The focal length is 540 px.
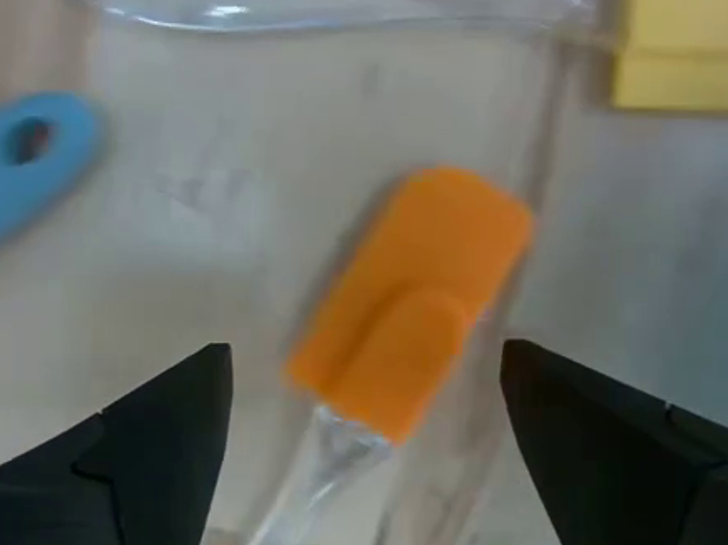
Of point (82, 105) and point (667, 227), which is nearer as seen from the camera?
point (82, 105)

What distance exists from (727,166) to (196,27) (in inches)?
4.87

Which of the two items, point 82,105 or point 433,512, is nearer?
point 82,105

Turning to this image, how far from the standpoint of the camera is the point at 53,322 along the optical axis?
0.379 feet

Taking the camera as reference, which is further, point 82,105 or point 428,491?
point 428,491

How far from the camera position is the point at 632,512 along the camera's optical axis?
73 millimetres

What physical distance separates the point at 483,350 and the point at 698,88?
0.074 metres

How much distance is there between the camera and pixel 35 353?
116 millimetres

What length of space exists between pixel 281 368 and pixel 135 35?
79 mm

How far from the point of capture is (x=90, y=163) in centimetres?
11.0

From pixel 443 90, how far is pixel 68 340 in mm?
100

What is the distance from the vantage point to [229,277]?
4.69 inches

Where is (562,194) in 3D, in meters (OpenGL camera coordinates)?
(0.045, 0.018, -0.126)

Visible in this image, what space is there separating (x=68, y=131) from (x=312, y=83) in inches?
2.00

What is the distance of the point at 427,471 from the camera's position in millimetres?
130

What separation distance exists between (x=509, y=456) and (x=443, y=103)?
8.4 cm

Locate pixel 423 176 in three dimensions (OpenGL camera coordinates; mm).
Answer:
(13, 21, -119)

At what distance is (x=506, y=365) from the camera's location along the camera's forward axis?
0.357 ft

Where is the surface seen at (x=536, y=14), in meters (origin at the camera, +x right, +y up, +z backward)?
(0.038, 0.057, -0.120)

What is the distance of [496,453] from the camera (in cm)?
13.1

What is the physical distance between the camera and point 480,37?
0.120m
